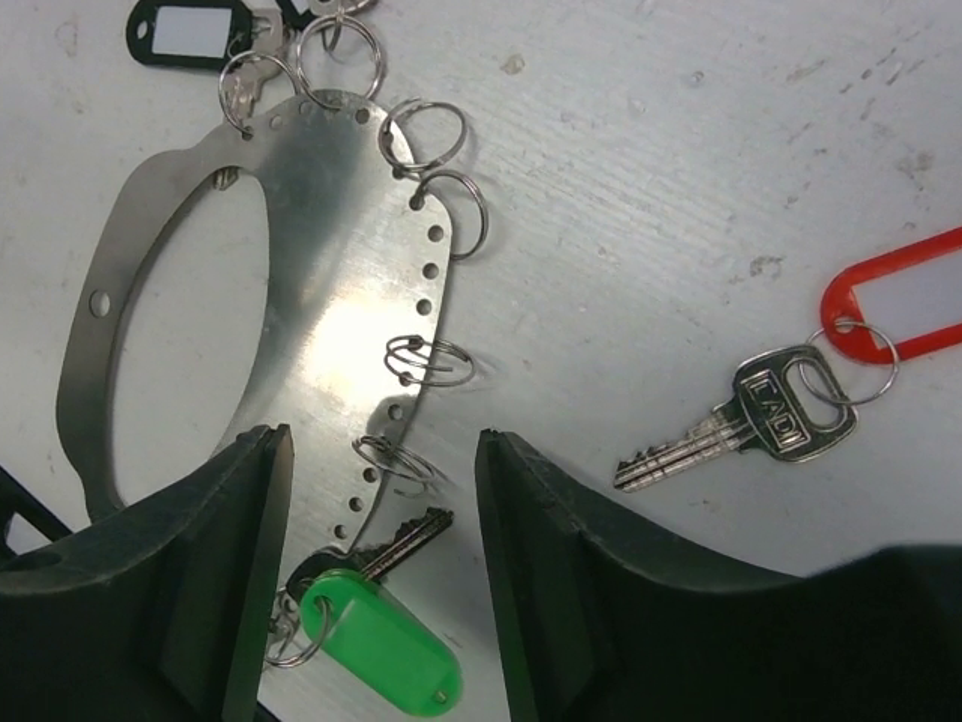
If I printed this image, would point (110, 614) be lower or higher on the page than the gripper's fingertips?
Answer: lower
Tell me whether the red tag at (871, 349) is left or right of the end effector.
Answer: right
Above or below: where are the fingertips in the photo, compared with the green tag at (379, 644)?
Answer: above
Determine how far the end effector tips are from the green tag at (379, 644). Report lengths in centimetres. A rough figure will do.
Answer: 6 centimetres
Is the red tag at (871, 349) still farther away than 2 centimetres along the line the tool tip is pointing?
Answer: no
